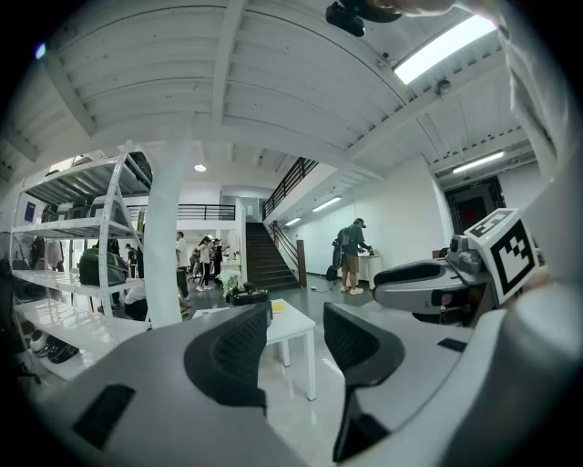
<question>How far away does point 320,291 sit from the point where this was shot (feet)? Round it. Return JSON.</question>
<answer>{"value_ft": 10}</answer>
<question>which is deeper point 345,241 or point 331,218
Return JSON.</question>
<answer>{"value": "point 331,218"}</answer>
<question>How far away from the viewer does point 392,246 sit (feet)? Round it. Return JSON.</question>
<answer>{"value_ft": 8}</answer>
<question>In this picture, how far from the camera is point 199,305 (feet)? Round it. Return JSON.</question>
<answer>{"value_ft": 8}</answer>
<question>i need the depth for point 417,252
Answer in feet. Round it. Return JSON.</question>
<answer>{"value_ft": 7}</answer>
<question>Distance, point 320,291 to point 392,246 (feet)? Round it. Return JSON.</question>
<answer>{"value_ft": 6}</answer>
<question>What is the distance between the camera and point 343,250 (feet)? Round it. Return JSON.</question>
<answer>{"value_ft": 9}</answer>
